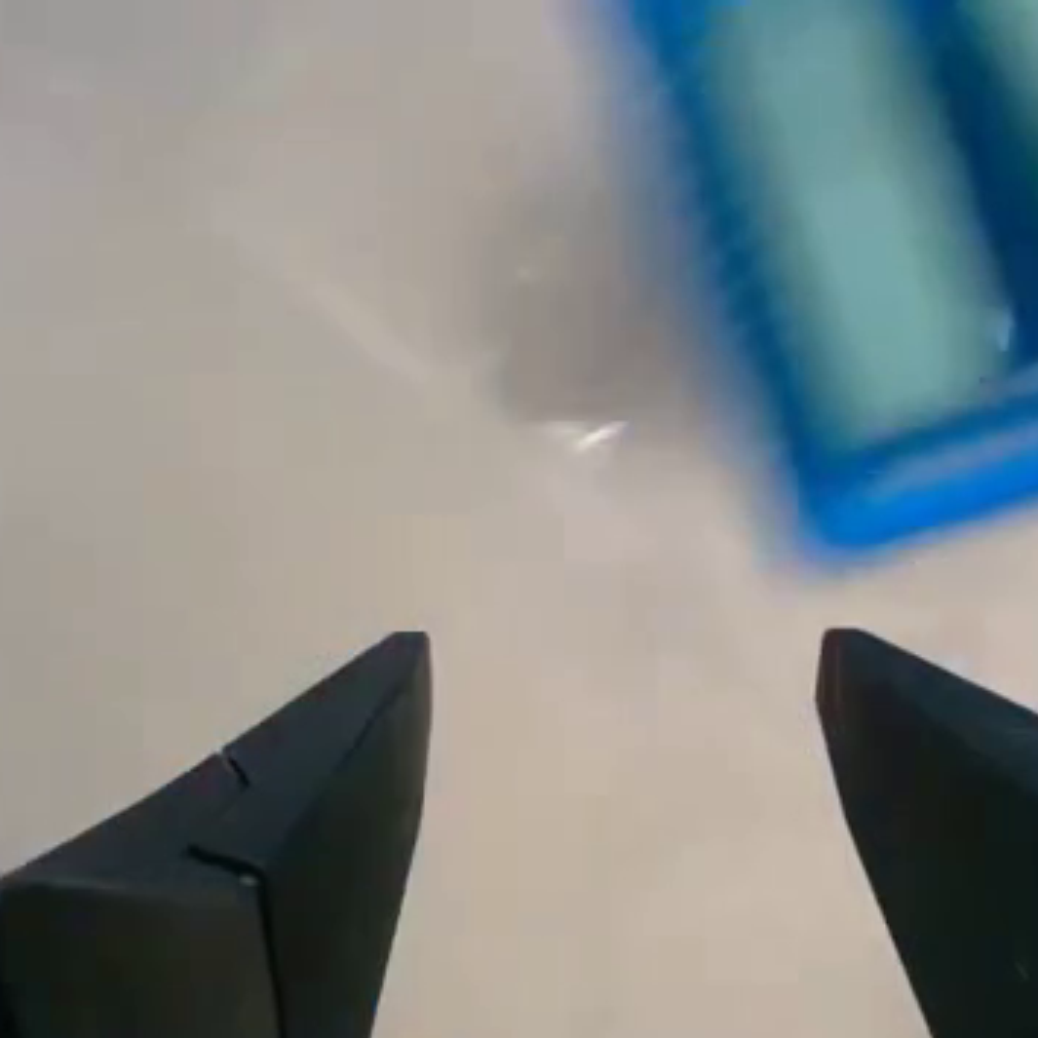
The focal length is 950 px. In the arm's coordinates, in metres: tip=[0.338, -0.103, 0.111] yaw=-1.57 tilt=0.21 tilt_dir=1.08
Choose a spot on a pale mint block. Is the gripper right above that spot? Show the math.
Pale mint block: pixel (861, 217)
Spot straight below the gripper: (700, 468)
Gap right in the picture ≈ 0.029 m
Gap up in the picture ≈ 0.055 m
Picture right, in the arm's axes = (cos(yaw), sin(yaw)) = (cos(-1.57), sin(-1.57)) = (0.001, -1.000)
Picture up, in the arm's axes = (-sin(yaw), cos(yaw)) = (1.000, 0.001)
Move = gap right * picture right + gap up * picture up = 0.029 * (0.001, -1.000) + 0.055 * (1.000, 0.001) = (0.055, -0.029) m
Goal = tip + move = (0.338, -0.103) + (0.055, -0.029) = (0.393, -0.132) m
Length of the move = sqrt(0.055^2 + (-0.029)^2) = 0.062 m
Lined up (within 0.02 m)? 0.062 >= 0.02, so no
